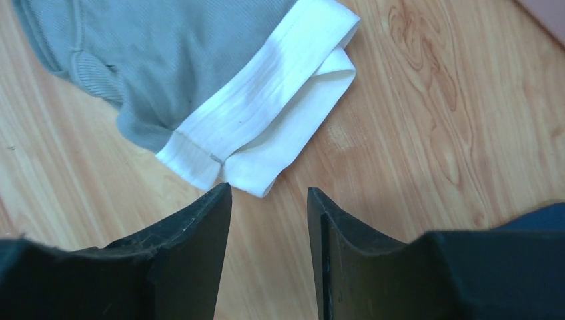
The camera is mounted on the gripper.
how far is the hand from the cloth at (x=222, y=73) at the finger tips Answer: 0.071 m
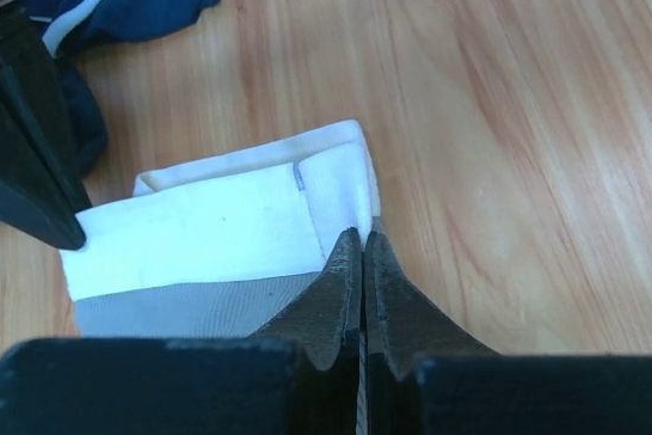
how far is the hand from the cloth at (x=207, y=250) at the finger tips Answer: 0.073 m
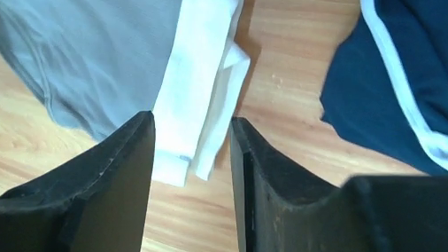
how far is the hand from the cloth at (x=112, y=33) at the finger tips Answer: 0.130 m
